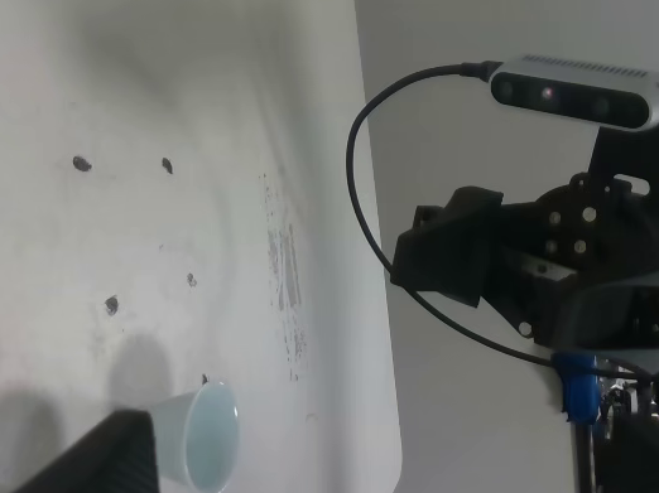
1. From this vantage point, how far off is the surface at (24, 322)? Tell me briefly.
34.2 cm or so.
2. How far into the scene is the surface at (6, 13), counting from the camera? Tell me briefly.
The surface at (6, 13) sits about 34.5 cm away.
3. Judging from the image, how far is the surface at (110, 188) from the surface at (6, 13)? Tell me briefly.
That's roughly 9.9 cm.
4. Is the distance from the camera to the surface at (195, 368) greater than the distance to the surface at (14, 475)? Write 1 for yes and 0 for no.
1
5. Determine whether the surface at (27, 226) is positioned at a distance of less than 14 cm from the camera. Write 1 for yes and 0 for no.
0
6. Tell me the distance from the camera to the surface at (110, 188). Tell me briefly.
40.7 cm, roughly.
